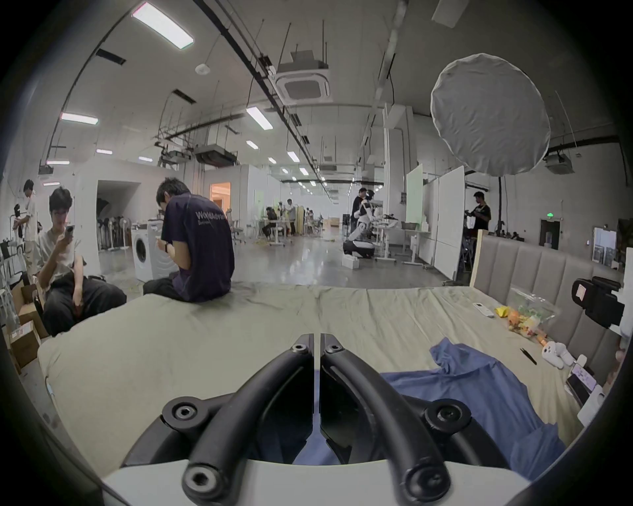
Prompt: How far does the camera sit from the point at <438, 204>? [mm]
Response: roughly 2965 mm

Prompt: Find the real distance, not the image one, between the point at <342, 411> and the point at <438, 204>. [mm]
Response: roughly 3810 mm

Prompt: For this image, determine the depth of the point at <438, 110>. [mm]
Response: roughly 789 mm

